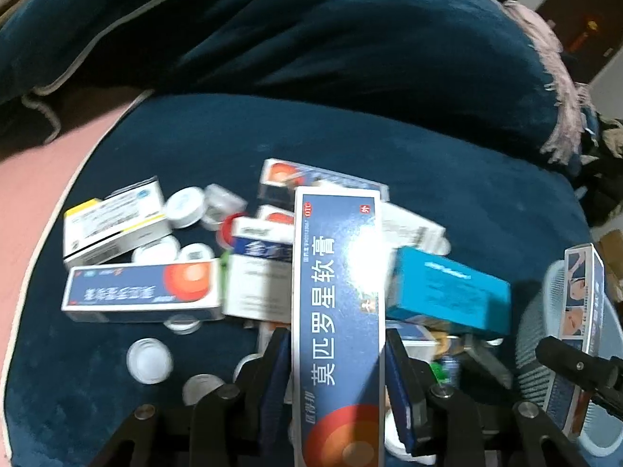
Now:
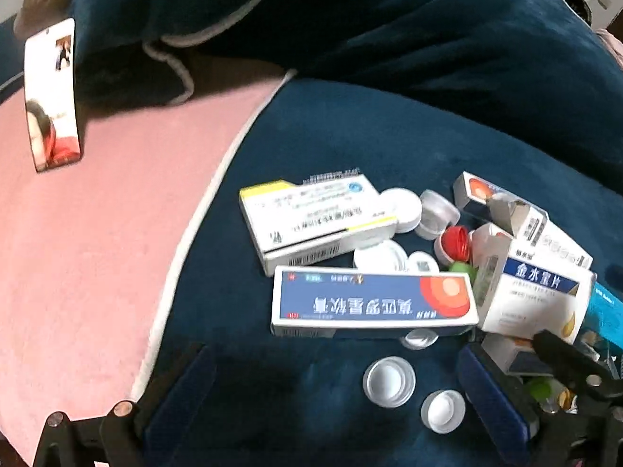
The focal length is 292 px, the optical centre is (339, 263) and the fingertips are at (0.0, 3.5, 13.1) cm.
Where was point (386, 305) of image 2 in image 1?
[132, 292]
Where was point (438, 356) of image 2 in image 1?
[206, 339]
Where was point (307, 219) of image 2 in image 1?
[97, 227]
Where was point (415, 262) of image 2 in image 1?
[187, 253]
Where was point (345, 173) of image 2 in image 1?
[141, 183]
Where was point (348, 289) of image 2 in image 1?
[110, 280]
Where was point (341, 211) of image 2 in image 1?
[123, 216]
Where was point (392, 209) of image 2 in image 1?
[174, 208]
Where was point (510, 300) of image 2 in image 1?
[248, 281]
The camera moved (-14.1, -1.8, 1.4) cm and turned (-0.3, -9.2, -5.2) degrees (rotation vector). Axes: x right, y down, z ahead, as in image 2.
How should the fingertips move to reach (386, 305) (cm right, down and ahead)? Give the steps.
Same point in image 1: (132, 292)
Lens distortion: too large to triangulate
Estimated depth ≈ 16.8 cm
Right of the camera = (x - centre x) · depth / focal length = (386 - 339) · 16.8 / 292 = 2.7 cm
Down from the camera = (y - centre y) · depth / focal length = (305 - 263) · 16.8 / 292 = 2.4 cm
From the fingertips = (right, down, depth) - fingertips = (2.7, 2.4, 16.8) - (0.0, 3.5, 13.1) = (2.7, -1.1, 3.7) cm
Between the fingers? no
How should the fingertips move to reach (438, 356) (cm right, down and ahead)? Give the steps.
Same point in image 1: (206, 339)
Lens distortion: too large to triangulate
Estimated depth ≈ 19.2 cm
Right of the camera ≈ 7.0 cm
Down from the camera ≈ 6.6 cm
From the fingertips = (right, down, depth) - fingertips = (7.0, 6.6, 19.2) - (0.0, 3.5, 13.1) = (7.0, 3.1, 6.1) cm
Between the fingers? no
